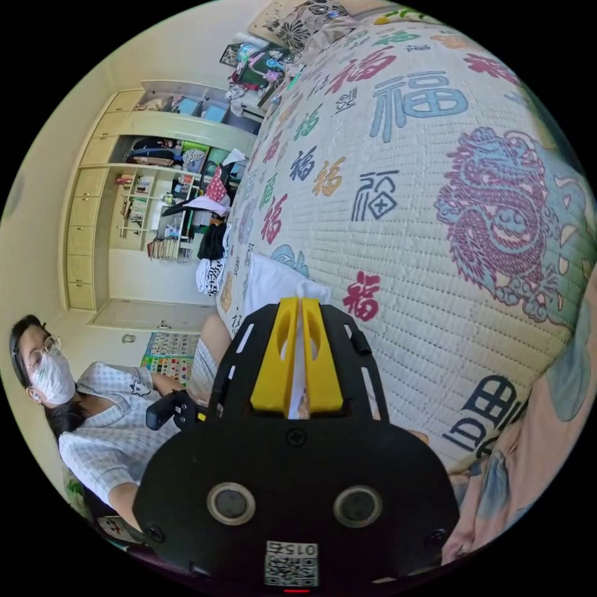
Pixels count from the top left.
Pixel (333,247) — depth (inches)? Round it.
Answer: 9 in or so.
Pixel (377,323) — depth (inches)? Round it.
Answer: 6 in or so.
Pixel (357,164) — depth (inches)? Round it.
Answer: 7 in or so.
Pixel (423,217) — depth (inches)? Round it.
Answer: 5 in or so.
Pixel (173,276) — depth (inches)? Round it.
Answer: 101 in or so.
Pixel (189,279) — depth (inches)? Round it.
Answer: 108 in or so.
